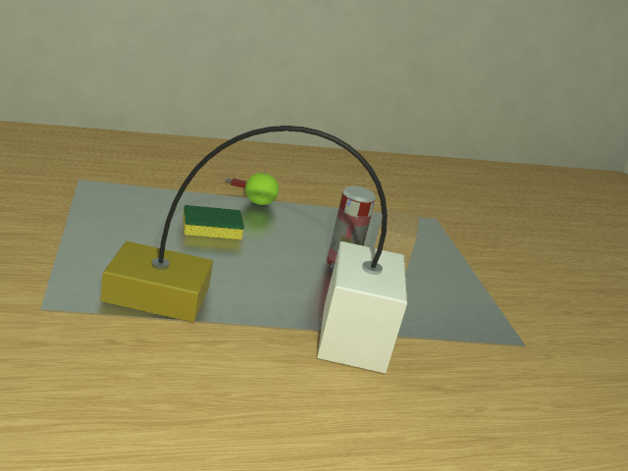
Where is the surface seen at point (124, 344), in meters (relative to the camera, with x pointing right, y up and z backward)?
(-0.237, -0.137, -0.884)

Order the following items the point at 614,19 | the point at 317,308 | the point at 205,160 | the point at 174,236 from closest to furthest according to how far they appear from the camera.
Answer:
the point at 205,160 < the point at 317,308 < the point at 174,236 < the point at 614,19

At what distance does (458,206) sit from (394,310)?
67.9 centimetres

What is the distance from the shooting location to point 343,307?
0.899m

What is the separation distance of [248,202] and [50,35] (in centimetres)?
52.8

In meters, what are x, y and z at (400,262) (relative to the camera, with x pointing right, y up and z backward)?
(0.118, -0.037, -0.981)

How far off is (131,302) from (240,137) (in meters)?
0.271

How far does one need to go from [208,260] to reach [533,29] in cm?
109.0

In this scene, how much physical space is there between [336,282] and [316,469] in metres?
0.235

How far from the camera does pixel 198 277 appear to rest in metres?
0.964

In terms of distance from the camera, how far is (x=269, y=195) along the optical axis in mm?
1298

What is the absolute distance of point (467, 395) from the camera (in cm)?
93.9

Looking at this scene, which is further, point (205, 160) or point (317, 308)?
point (317, 308)

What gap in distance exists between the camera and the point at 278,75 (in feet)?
5.161

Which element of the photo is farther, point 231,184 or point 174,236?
point 231,184

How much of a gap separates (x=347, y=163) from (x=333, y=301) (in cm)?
77.1

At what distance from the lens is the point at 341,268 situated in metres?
0.932

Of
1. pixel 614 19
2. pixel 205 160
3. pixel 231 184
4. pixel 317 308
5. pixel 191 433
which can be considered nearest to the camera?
pixel 191 433

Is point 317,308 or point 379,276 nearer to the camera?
point 379,276

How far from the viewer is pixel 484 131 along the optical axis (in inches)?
70.89

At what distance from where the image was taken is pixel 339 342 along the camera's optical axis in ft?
3.027

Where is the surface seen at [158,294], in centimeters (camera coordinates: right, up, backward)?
(-20.5, -7.8, -93.5)

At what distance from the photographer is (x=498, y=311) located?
1150mm
